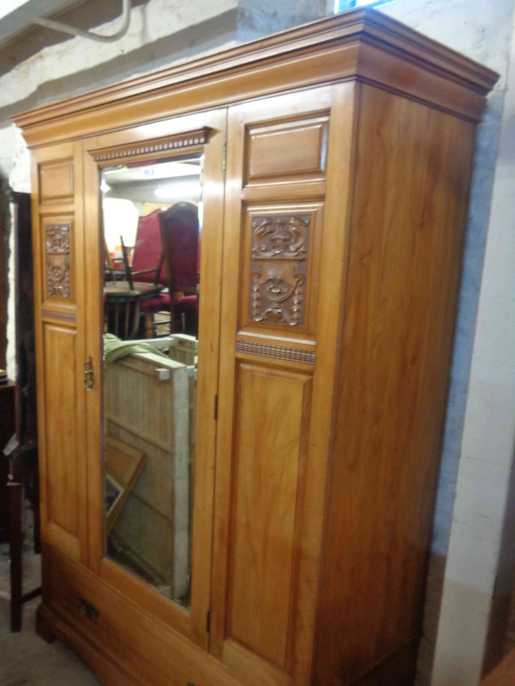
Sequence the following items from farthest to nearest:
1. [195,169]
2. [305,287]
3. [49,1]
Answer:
[49,1], [195,169], [305,287]

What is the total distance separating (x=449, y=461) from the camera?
1.42m

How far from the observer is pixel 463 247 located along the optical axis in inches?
52.1

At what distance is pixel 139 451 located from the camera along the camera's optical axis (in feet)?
5.27

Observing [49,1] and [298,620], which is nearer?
[298,620]

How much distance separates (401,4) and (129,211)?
0.95 m

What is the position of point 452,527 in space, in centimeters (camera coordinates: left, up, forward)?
(-52, -49, 133)

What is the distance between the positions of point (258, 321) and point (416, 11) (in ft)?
3.22

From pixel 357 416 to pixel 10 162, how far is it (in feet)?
8.19

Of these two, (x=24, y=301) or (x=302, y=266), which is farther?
(x=24, y=301)

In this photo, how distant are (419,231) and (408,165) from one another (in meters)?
0.15

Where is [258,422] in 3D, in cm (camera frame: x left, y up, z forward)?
(0, -19, 118)

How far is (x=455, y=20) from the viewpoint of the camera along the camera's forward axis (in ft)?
4.24

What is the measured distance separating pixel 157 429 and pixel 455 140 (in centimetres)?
113

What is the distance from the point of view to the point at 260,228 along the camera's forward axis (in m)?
1.11

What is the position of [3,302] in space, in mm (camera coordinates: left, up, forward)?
(1398, 224, 2748)

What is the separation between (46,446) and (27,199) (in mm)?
906

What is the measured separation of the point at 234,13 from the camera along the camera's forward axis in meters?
1.62

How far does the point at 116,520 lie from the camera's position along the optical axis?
1.66 meters

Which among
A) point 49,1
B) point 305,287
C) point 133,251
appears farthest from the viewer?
point 49,1

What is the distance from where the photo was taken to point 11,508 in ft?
6.26

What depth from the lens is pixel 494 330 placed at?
4.03 feet
